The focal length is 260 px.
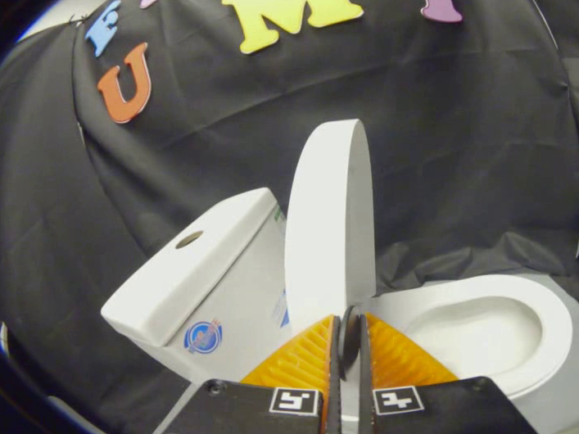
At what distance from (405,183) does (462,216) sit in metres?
0.307

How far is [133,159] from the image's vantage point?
0.962m

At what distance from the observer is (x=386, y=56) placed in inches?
24.22

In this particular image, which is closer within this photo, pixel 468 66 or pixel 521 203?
pixel 468 66

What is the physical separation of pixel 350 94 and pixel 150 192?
0.913m

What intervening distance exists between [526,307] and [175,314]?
0.564 m

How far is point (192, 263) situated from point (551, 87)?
1106mm

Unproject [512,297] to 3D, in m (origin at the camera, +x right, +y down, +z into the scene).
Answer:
(0.410, 0.187, 0.345)

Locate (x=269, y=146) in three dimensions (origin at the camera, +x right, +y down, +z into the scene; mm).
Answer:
(-78, -273, 871)

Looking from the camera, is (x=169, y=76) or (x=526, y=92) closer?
(x=526, y=92)

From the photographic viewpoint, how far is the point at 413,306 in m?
0.458

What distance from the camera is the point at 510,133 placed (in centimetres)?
62.6

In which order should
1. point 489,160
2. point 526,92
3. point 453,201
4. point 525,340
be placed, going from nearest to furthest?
point 525,340
point 526,92
point 489,160
point 453,201

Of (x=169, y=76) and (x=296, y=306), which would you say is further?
(x=169, y=76)

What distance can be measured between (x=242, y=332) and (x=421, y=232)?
91.3 cm

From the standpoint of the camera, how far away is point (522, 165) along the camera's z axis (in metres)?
0.667

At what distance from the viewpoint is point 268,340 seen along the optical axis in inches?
13.37

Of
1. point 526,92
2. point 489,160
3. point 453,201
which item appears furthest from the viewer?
point 453,201

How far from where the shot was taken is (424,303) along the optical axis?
0.450 meters

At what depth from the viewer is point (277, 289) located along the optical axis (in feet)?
1.351

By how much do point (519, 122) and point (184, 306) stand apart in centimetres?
105.6

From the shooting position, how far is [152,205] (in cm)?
107.2

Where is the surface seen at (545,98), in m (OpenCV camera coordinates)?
(0.819, -0.474, 0.464)
